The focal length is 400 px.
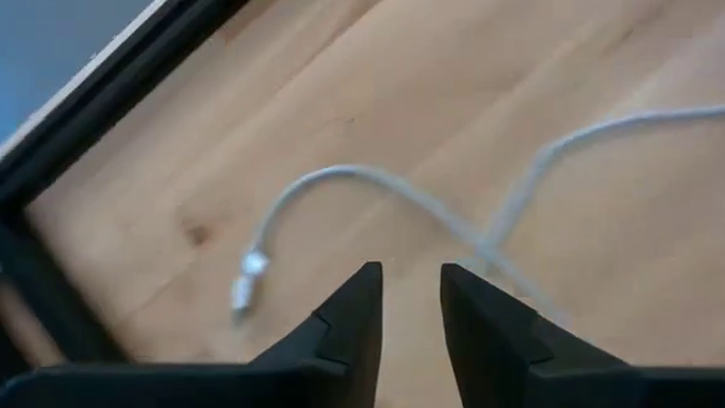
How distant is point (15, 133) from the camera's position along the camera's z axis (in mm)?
256

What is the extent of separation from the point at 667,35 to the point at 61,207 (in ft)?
1.223

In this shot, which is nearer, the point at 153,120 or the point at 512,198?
the point at 512,198

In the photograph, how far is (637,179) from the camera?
0.208 meters

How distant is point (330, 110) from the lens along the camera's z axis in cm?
23.6

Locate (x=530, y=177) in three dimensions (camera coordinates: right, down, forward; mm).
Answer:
(92, -15, 217)

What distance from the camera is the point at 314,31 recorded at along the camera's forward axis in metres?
0.237

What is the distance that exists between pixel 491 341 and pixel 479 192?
0.533 feet

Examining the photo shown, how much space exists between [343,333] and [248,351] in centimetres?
20.4

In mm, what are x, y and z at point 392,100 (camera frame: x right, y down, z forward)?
(17, -59, 230)

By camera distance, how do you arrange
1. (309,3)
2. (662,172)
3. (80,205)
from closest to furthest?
1. (662,172)
2. (309,3)
3. (80,205)

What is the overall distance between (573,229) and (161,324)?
9.92 inches

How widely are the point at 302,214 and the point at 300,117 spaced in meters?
0.057

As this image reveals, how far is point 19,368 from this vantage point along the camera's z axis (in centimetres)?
25.8

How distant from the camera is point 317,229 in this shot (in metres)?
0.238

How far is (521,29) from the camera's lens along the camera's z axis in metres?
0.218

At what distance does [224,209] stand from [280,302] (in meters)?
0.066

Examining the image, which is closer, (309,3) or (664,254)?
(664,254)

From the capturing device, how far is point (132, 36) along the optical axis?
24.2cm

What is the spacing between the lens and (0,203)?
0.263 metres

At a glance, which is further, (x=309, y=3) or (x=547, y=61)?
(x=309, y=3)

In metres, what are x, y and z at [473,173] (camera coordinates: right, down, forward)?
(0.062, -0.017, 0.223)

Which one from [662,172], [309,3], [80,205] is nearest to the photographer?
[662,172]
